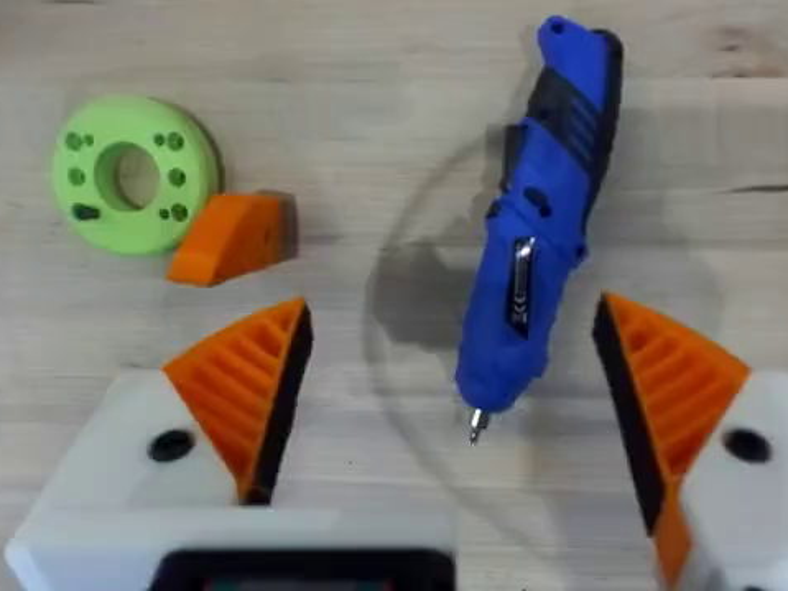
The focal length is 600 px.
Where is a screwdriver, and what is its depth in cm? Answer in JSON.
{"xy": [540, 228], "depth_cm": 30.0}
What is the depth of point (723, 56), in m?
0.321
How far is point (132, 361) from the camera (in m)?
0.369
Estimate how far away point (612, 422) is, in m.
0.354
